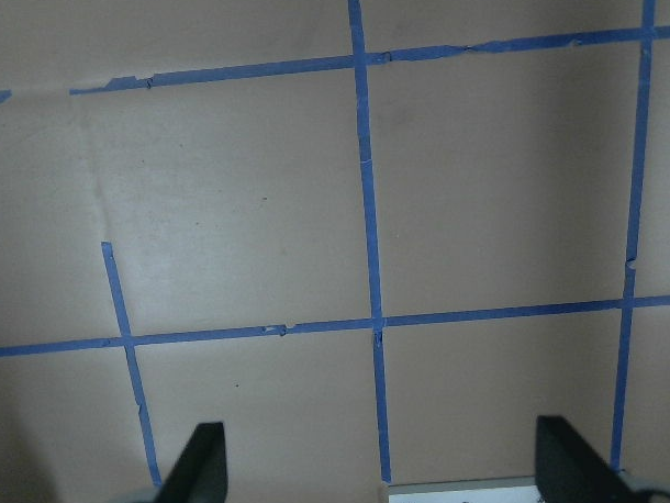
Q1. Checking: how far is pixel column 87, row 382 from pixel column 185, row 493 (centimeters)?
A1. Approx. 46.9cm.

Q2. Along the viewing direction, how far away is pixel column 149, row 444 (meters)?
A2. Approx. 0.539m.

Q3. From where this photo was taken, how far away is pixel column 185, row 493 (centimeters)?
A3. Approx. 11.1cm.

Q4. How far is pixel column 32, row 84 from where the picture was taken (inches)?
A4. Approx. 17.2in.

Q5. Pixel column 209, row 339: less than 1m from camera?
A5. Yes.

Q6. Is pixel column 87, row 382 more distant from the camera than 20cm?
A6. Yes.

